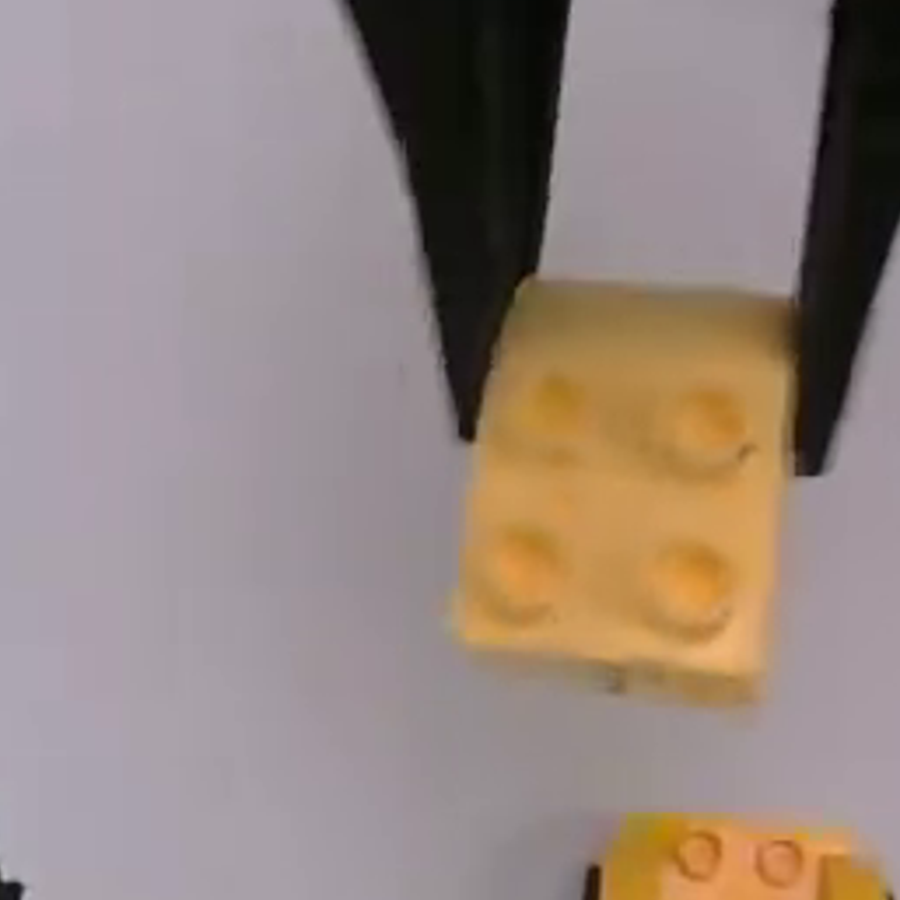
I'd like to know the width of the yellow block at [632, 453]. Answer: approx. 0.031 m
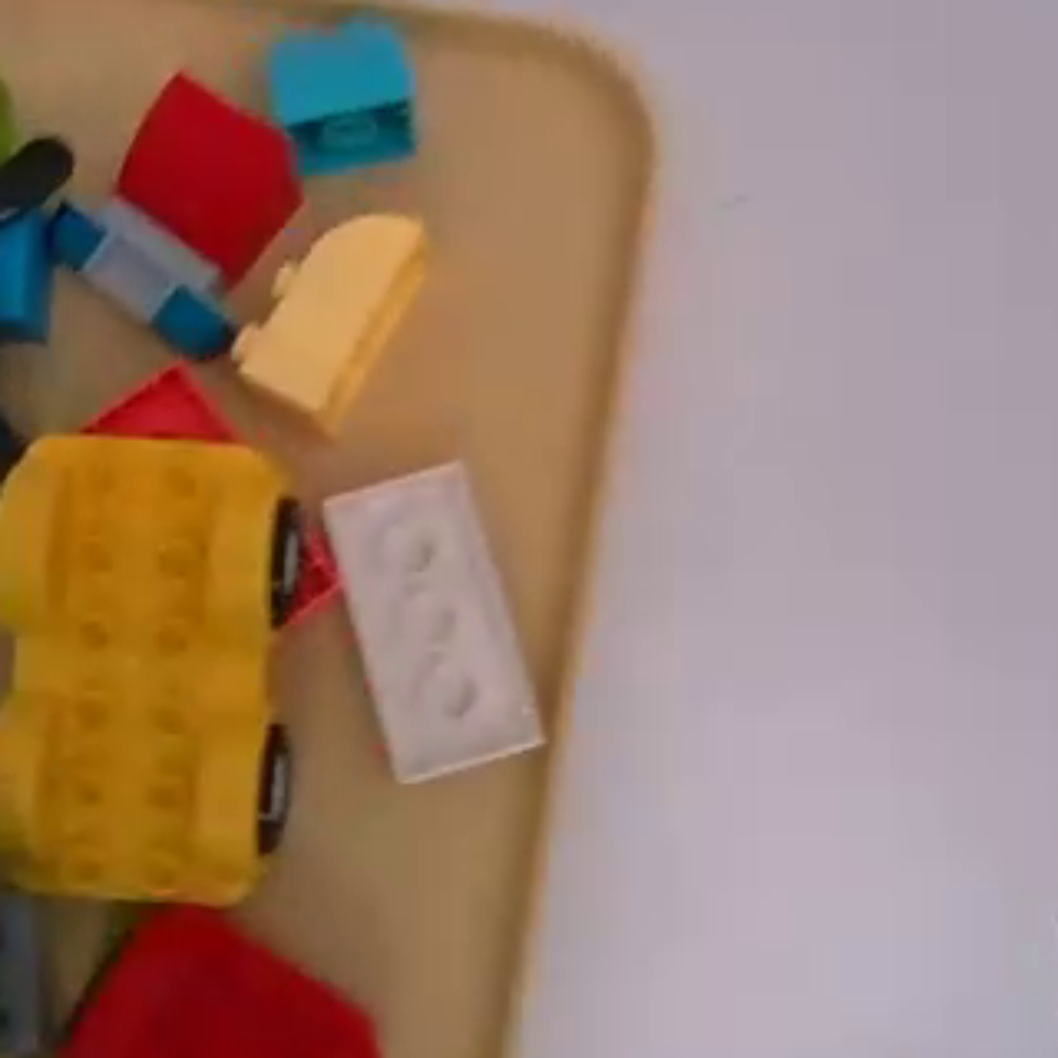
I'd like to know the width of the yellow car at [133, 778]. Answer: approx. 0.052 m
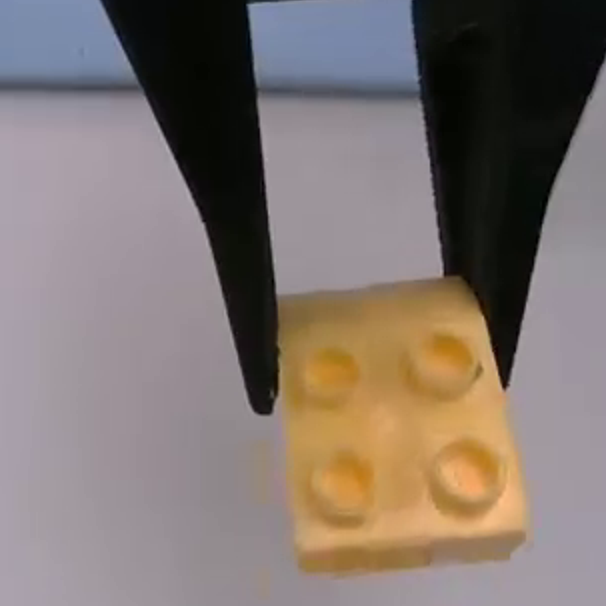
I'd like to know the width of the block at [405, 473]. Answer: approx. 0.031 m
